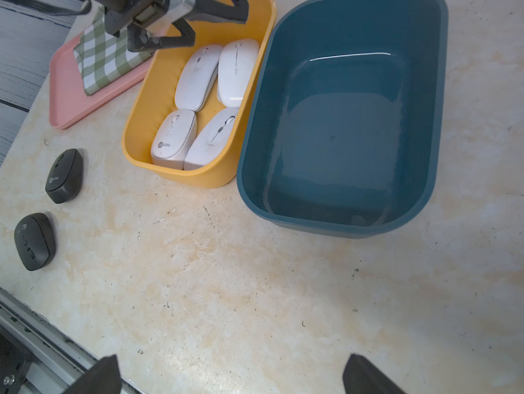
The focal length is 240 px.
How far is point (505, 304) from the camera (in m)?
0.196
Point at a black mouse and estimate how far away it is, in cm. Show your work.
Position in the image: (34, 238)
Opposite edges: (27, 215), (43, 266)
Size in the image = √((43 − 27)² + (266 − 215)²) = 53 px
Actual size ≈ 8.2 cm
Distance = focal length × actual size ÷ size in the image = 240 × 8.2 ÷ 53 = 37.1 cm
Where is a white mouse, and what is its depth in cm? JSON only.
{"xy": [239, 52], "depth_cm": 30.9}
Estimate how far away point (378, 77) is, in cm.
27.5
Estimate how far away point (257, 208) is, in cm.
22.0
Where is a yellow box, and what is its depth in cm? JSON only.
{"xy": [155, 102], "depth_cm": 33.4}
